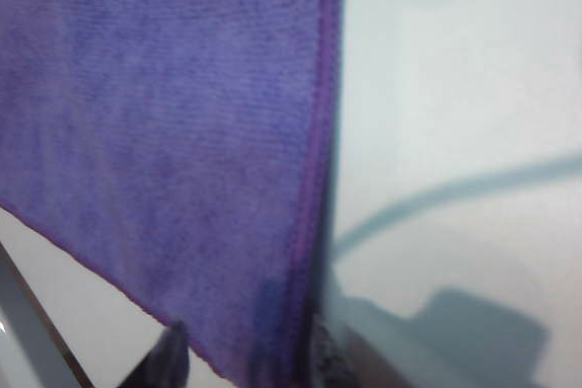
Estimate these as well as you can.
Move the end effector until it points at the purple cloth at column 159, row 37 — how far in each direction, sideways and vertical? Give it in millimetres. Number only. Use signs: + is right and down. Answer: [-37, -32]
how far ahead along the gripper direction is the purple cloth
Give it in millimetres. Number only. Answer: 85
